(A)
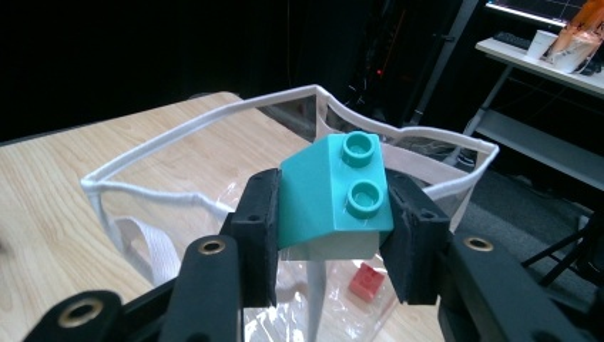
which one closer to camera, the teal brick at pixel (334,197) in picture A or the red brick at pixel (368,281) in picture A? The teal brick.
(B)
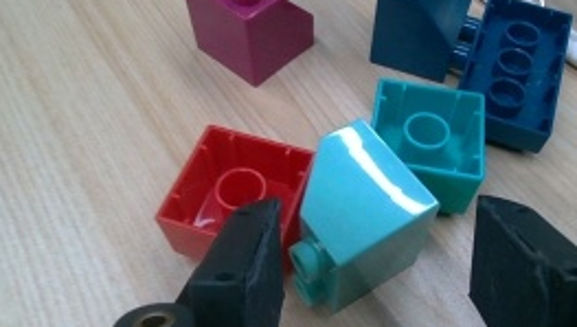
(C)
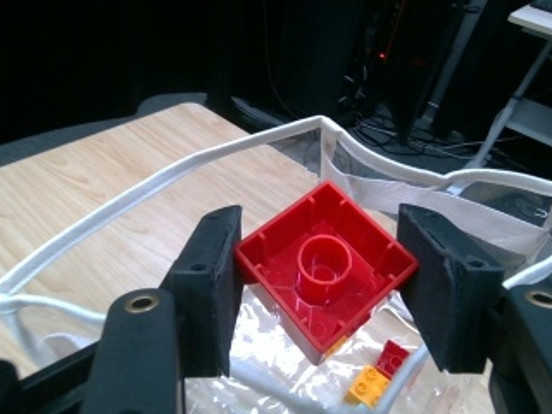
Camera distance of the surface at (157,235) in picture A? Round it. 0.23 meters.
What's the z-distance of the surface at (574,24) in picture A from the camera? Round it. 1.13 meters.
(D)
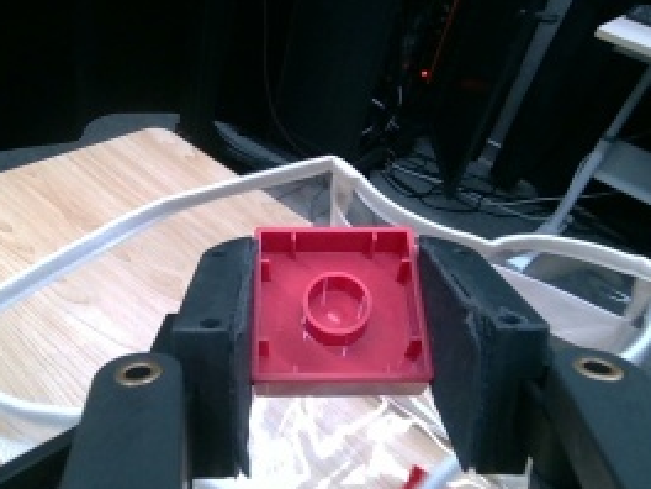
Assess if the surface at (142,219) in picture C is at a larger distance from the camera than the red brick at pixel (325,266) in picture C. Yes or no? Yes.
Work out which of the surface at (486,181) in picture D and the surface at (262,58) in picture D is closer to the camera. The surface at (262,58) in picture D.
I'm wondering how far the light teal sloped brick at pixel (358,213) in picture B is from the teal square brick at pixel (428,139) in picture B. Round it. 0.04 meters.
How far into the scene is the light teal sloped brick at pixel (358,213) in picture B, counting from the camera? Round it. 0.11 meters.
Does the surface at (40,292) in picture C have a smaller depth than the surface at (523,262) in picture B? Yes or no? No.
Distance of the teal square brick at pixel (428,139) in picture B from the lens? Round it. 0.14 meters.
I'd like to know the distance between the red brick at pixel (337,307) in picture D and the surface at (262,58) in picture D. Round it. 1.71 meters.
